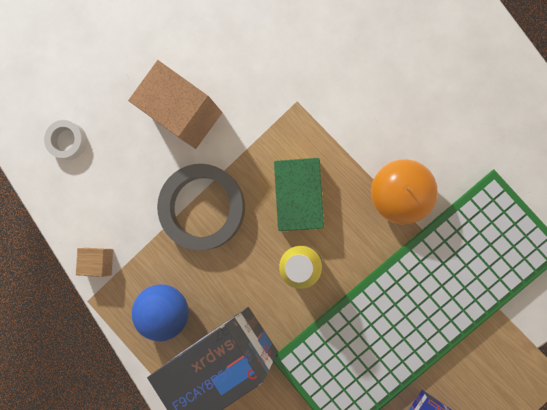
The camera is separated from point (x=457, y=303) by 73.4 centimetres.
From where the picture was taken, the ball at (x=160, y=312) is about 71.4 centimetres away.
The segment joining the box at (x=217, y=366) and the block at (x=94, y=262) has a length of 24.8 centimetres.
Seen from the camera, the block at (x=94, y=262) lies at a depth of 76.0 centimetres.
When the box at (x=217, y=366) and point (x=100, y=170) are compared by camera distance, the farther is point (x=100, y=170).
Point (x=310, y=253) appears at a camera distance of 68.7 centimetres.
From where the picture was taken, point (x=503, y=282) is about 73.0 centimetres away.
